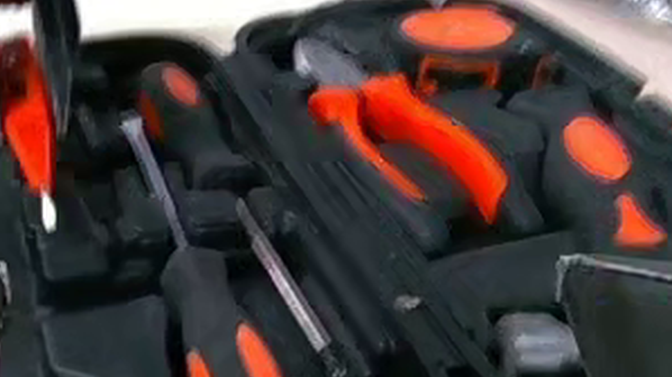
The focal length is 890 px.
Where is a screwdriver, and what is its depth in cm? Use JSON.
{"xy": [174, 106], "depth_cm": 32.9}
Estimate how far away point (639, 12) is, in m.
0.456
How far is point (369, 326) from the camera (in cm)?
24.2
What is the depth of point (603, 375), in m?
0.095
